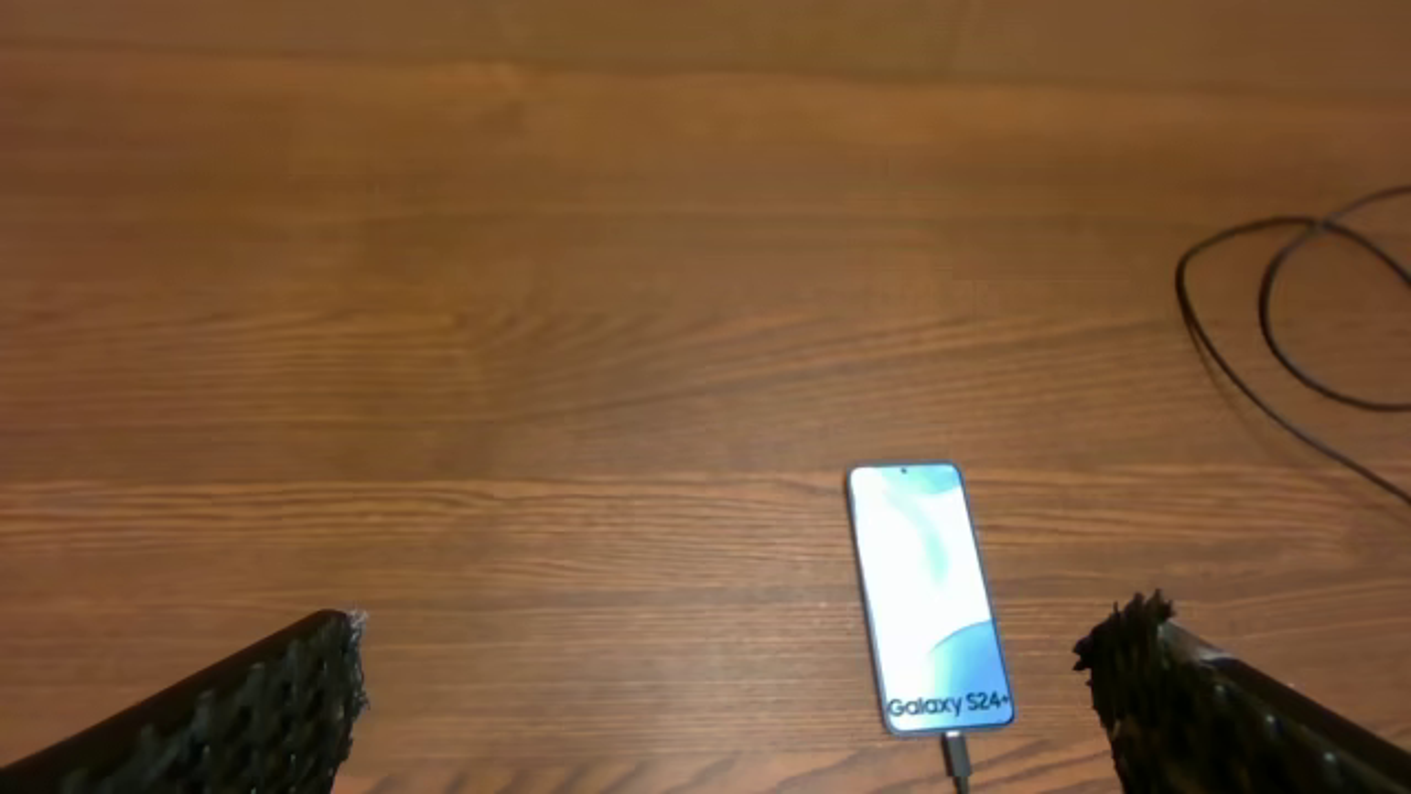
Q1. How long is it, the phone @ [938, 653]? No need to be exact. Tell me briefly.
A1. Based on the photo, the length of the phone @ [938, 653] is estimated at 156 millimeters.

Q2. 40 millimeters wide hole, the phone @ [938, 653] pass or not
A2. No.

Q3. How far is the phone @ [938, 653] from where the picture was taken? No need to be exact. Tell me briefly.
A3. The phone @ [938, 653] appears at a camera distance of 417 millimeters.

